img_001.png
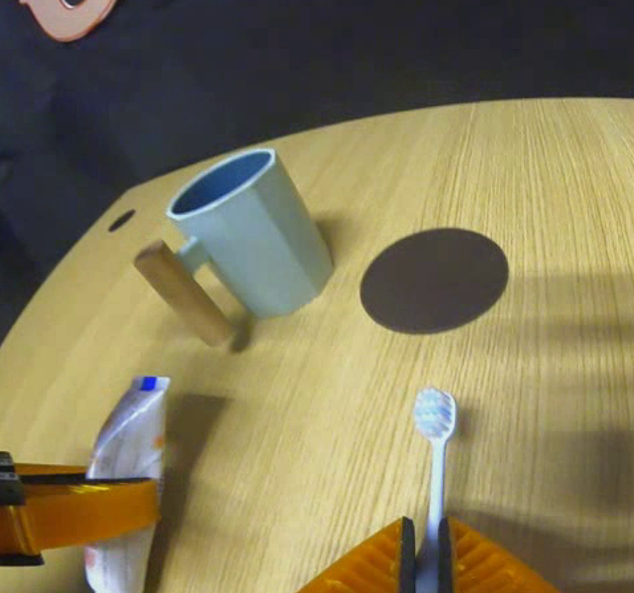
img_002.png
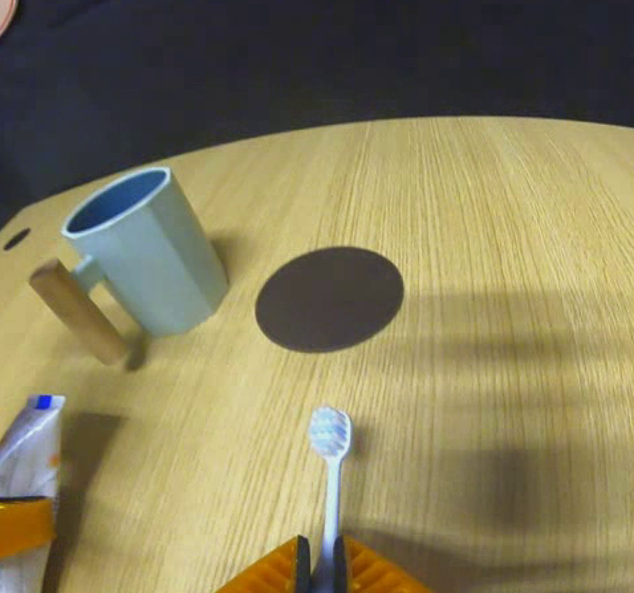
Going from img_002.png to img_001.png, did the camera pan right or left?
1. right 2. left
2.
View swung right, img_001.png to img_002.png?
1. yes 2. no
1.
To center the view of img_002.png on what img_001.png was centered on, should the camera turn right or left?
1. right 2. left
2.
